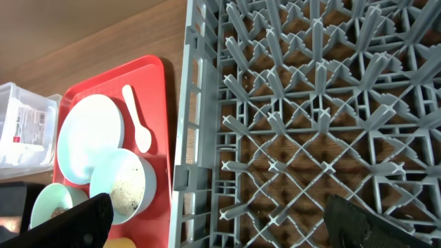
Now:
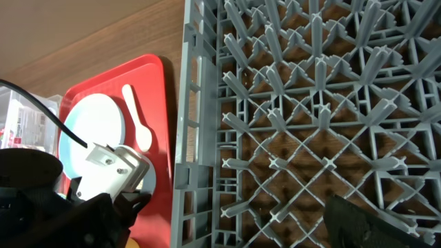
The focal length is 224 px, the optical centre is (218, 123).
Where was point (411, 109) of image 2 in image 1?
[410, 115]
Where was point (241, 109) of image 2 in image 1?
[241, 112]
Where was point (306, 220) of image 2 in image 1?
[305, 224]
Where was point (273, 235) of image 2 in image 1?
[271, 238]
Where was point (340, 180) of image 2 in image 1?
[338, 184]
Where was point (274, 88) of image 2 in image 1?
[274, 91]
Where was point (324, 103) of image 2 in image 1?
[324, 108]
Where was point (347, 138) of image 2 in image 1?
[346, 143]
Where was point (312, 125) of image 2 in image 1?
[311, 129]
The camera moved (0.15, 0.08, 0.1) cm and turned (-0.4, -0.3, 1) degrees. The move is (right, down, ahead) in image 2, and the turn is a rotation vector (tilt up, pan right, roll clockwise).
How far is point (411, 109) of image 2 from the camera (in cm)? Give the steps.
Same point in image 1: (410, 115)
Lens distortion: small
Without the rotation = (410, 115) rotated by (0.4, 0.3, -1) degrees = (412, 110)
Disparity in x = 412 − 411 = 1 px, too small to triangulate
Depth ≈ 24.9 cm
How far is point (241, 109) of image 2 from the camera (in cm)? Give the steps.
Same point in image 1: (241, 112)
Lens distortion: small
Without the rotation = (241, 112) rotated by (0.4, 0.3, -1) degrees = (242, 110)
Disparity in x = 242 − 241 = 1 px, too small to triangulate
Depth ≈ 33.9 cm
